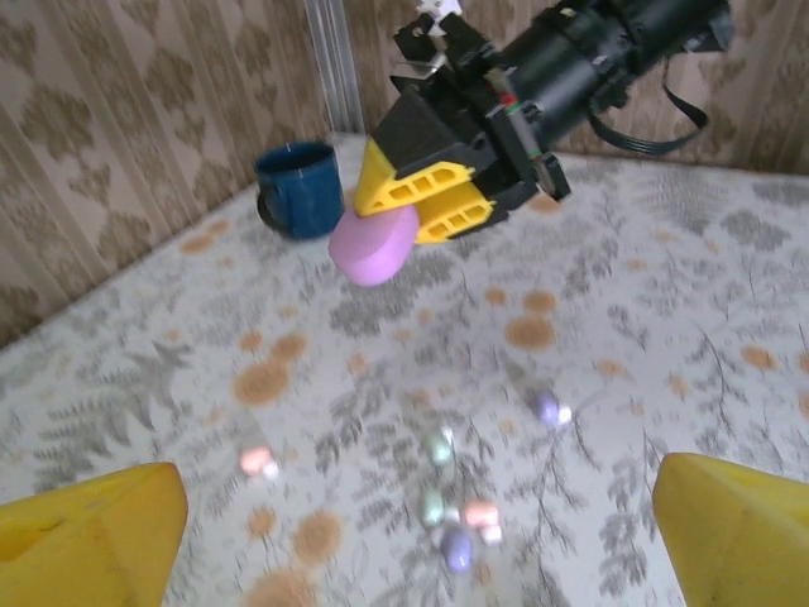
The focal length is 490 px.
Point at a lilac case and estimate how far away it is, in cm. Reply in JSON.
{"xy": [374, 247], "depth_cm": 25.4}
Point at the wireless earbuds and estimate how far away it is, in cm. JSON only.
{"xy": [478, 512], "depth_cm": 27.7}
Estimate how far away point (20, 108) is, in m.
0.454
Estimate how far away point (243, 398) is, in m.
0.383
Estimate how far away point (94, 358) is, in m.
0.442
